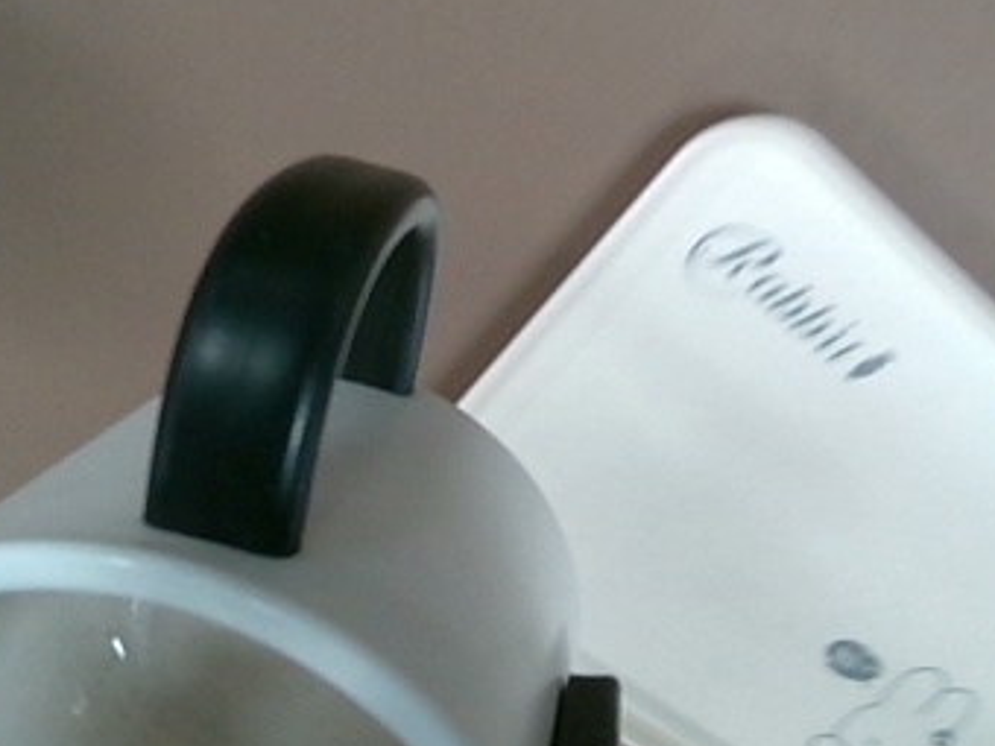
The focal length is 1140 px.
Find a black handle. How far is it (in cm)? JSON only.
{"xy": [294, 355], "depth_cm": 10.7}
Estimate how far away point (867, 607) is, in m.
0.451
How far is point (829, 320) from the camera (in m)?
0.405
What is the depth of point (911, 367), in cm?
41.6
